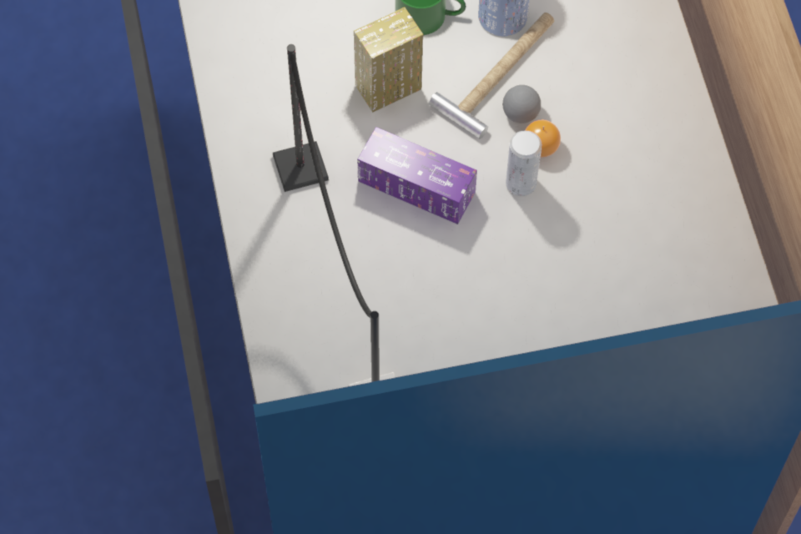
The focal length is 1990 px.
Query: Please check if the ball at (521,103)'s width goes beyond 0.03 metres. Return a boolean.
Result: true
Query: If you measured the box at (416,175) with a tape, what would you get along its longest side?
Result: 0.20 metres
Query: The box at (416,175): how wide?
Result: 0.10 metres
